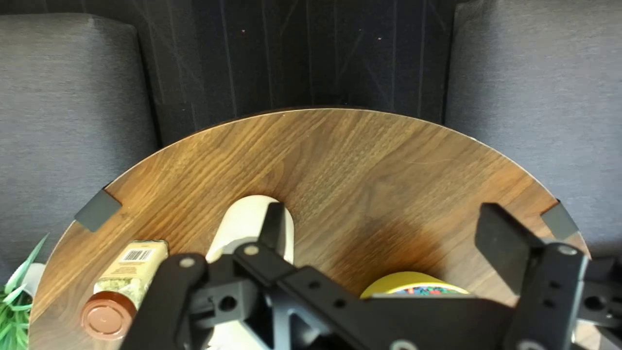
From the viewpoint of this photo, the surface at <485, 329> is 84 mm away.
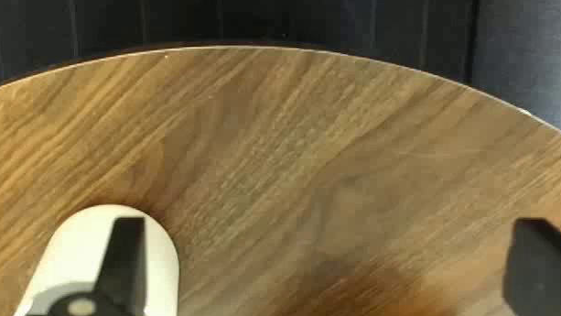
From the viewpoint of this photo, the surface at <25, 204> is 382 mm away.
